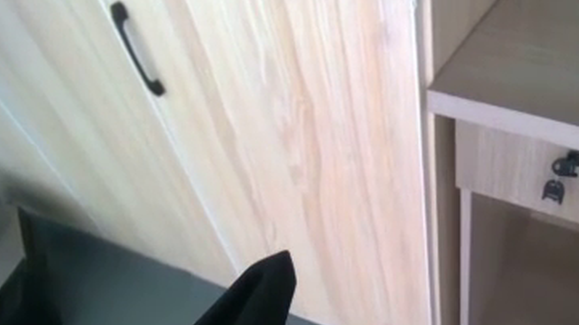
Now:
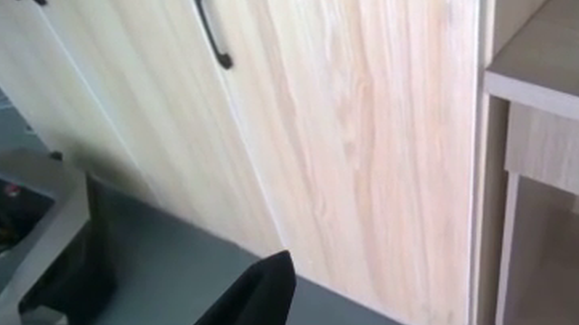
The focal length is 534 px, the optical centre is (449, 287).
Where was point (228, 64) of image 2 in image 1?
[160, 91]
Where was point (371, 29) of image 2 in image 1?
[306, 51]
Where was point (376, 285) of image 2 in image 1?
[335, 307]
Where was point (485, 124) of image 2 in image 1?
[432, 142]
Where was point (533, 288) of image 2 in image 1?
[496, 299]
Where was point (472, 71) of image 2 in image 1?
[414, 91]
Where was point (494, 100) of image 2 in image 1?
[439, 118]
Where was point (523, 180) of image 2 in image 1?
[475, 196]
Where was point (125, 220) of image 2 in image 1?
[68, 253]
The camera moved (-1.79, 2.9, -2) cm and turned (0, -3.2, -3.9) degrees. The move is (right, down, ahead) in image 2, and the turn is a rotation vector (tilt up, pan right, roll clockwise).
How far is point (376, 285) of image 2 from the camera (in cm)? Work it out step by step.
In image 1: (335, 307)
Lens distortion: small
Corrected for the turn = (335, 307) rotated by (0, 3.2, 3.9) degrees = (365, 300)
Parallax in y = 300 - 285 = 15 px
Pixels from centre = 300 - 287 = 13 px
Depth = (focal length * move down - pixels from centre * move ahead) / parallax = (534 * 2.9 - 13 * (-2)) / 15 = (1548.6 - (-26)) / 15 = 1574.6 / 15 = 105.0 cm
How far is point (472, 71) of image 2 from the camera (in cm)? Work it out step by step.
In image 1: (414, 91)
Lens distortion: small
Corrected for the turn = (414, 91) rotated by (0, 3.2, 3.9) degrees = (457, 90)
Parallax in y = 90 - 71 = 19 px
Pixels from centre = 90 - 287 = -197 px
Depth = (focal length * move down - pixels from centre * move ahead) / parallax = (534 * 2.9 - (-197) * (-2)) / 19 = (1548.6 - 394) / 19 = 1154.6 / 19 = 60.8 cm
